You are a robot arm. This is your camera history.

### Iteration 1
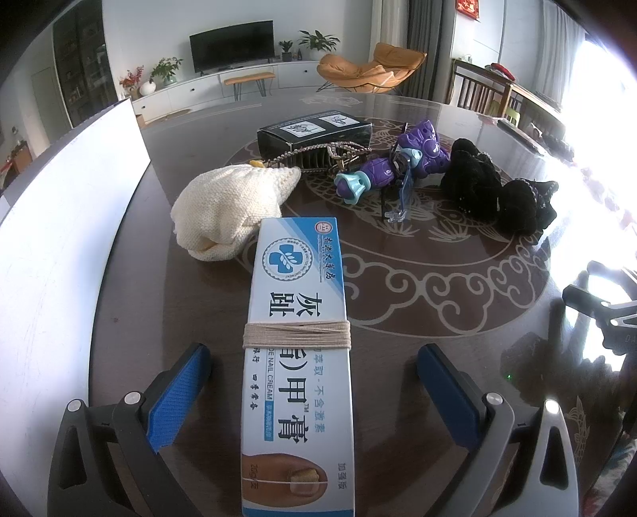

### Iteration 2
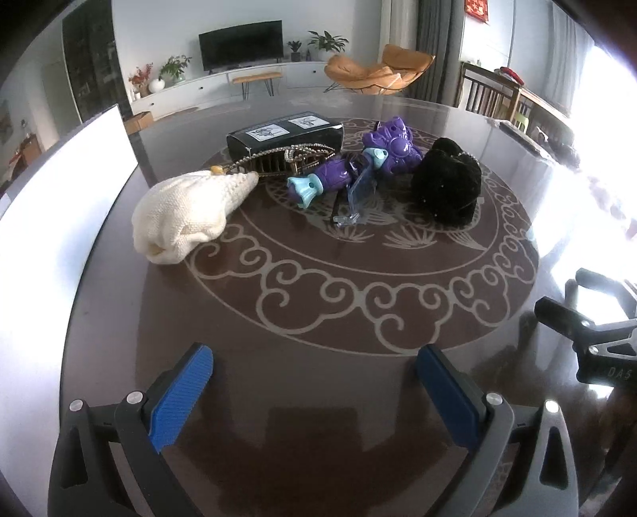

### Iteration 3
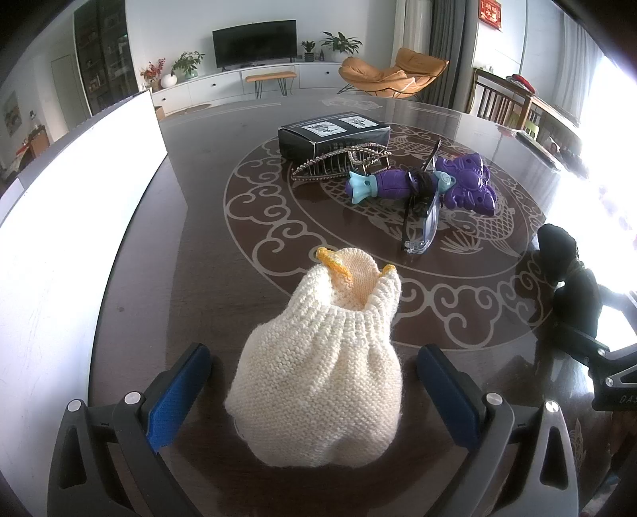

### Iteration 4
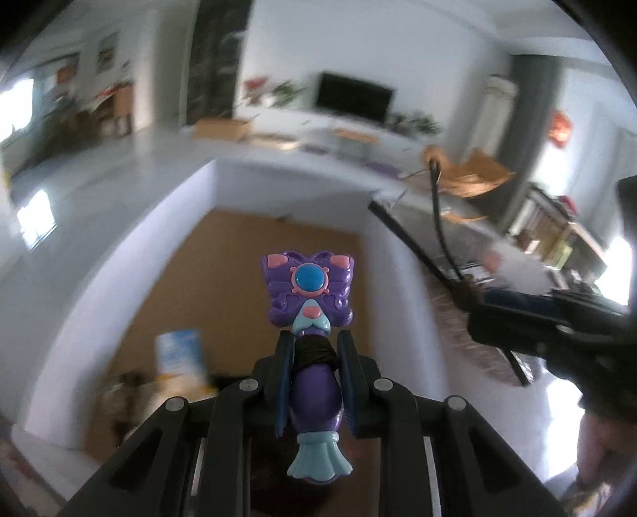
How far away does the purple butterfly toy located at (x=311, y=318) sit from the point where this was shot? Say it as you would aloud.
twelve centimetres
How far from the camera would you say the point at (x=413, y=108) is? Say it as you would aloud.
two hundred twenty-six centimetres
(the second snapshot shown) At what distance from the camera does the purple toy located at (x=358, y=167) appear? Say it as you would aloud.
sixteen centimetres
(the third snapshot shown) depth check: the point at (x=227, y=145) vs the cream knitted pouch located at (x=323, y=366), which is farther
the point at (x=227, y=145)
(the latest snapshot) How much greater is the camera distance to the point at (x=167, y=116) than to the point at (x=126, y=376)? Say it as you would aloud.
two hundred forty-five centimetres
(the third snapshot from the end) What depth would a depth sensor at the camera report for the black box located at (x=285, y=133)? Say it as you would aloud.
nineteen centimetres
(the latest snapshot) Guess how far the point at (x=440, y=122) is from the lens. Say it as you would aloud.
two hundred twenty-nine centimetres
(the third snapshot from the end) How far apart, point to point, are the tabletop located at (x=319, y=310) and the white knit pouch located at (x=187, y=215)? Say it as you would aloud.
nine centimetres
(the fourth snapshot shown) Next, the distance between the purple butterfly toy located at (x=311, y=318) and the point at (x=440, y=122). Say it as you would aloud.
three hundred twenty-nine centimetres
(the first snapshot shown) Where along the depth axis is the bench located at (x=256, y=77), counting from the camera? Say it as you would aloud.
one hundred seventy-five centimetres
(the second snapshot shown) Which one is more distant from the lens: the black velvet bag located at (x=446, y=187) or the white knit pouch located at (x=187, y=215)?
the black velvet bag
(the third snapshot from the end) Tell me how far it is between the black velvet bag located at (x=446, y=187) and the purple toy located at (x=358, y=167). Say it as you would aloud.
seven centimetres
